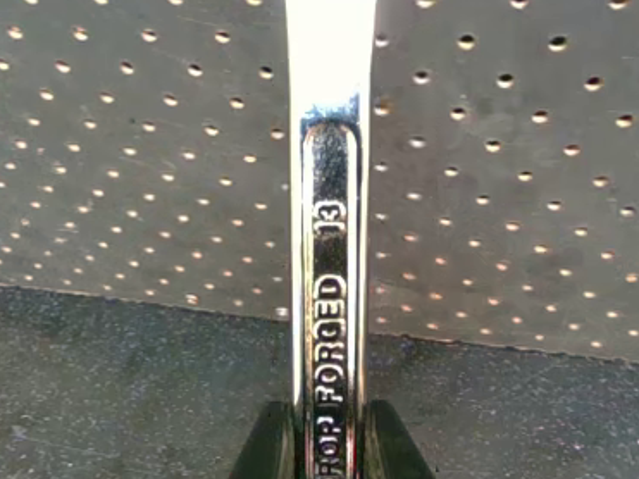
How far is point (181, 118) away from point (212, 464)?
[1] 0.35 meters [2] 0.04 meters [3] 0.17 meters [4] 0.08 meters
3
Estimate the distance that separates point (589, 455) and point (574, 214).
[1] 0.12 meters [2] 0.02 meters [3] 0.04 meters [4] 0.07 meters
1
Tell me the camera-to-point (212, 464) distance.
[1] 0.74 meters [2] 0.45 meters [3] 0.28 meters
3
